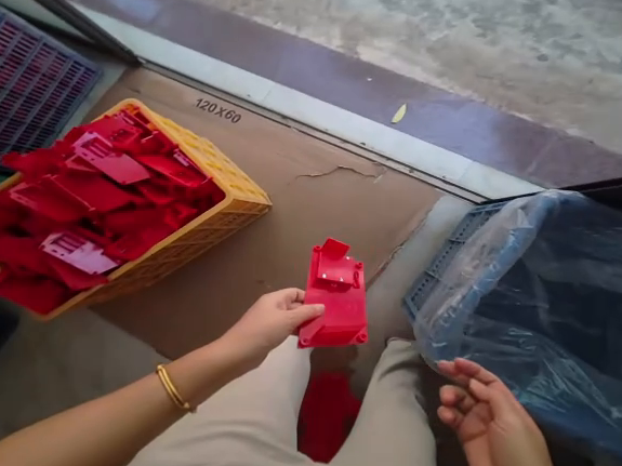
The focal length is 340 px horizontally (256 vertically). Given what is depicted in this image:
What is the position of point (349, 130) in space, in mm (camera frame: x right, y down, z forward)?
(143, -497, 1175)

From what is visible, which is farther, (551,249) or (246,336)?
(551,249)

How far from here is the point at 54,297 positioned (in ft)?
2.901

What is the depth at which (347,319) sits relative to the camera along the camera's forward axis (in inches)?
16.26

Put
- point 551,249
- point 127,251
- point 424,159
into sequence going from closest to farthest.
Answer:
1. point 127,251
2. point 551,249
3. point 424,159

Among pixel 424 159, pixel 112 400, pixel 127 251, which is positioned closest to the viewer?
pixel 112 400

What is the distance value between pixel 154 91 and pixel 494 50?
1312 millimetres

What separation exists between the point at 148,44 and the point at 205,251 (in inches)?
45.04

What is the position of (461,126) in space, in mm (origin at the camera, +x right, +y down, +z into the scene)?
(537, -504, 1141)

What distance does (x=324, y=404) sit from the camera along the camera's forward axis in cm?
119.8

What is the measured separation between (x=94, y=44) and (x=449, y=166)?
147.5 cm

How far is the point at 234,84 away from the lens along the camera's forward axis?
4.026ft

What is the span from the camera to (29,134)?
1.265 meters

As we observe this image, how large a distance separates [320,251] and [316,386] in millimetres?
1029

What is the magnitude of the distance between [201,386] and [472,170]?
1.185 metres

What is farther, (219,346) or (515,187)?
(515,187)

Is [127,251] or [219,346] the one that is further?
[127,251]

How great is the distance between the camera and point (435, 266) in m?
1.037

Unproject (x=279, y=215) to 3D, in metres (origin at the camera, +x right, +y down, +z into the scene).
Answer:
(-0.116, -0.090, 1.251)

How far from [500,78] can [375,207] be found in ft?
2.635

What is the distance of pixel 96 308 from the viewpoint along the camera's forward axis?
4.834 ft

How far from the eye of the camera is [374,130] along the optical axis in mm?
1154

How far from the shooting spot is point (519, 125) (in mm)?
1126
